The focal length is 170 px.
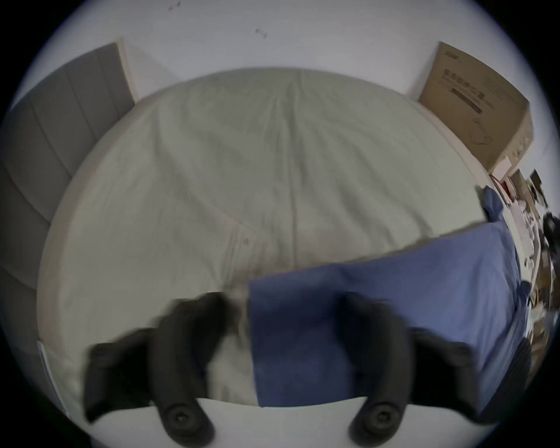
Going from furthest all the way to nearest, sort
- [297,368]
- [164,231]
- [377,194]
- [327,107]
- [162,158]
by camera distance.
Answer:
1. [327,107]
2. [162,158]
3. [377,194]
4. [164,231]
5. [297,368]

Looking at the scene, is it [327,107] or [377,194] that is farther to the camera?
[327,107]

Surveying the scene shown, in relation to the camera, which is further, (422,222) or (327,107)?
(327,107)

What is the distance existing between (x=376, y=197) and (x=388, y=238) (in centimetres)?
4.5

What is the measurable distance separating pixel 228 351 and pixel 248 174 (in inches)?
5.87

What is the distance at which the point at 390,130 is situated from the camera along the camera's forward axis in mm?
231

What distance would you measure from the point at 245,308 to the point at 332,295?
0.070 metres

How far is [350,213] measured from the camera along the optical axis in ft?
0.446

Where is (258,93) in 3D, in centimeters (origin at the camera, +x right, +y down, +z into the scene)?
(-4.6, -28.1, 27.9)

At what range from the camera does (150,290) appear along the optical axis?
0.324ft

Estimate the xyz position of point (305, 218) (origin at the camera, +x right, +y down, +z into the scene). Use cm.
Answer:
(2.0, -0.5, 13.2)

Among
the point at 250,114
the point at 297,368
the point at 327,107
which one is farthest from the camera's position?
the point at 327,107

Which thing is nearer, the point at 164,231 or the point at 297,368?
the point at 297,368

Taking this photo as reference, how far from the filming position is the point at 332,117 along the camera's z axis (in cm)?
22.7

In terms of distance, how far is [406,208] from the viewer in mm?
143

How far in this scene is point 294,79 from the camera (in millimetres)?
364

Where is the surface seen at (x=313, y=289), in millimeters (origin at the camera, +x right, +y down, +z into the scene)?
(28, 53, 127)

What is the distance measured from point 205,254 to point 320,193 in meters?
0.108

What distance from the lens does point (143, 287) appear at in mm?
99

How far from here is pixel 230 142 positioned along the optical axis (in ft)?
0.590

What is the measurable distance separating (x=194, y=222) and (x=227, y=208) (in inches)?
1.22

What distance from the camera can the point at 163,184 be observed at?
148 mm

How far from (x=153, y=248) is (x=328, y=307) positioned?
0.156 m
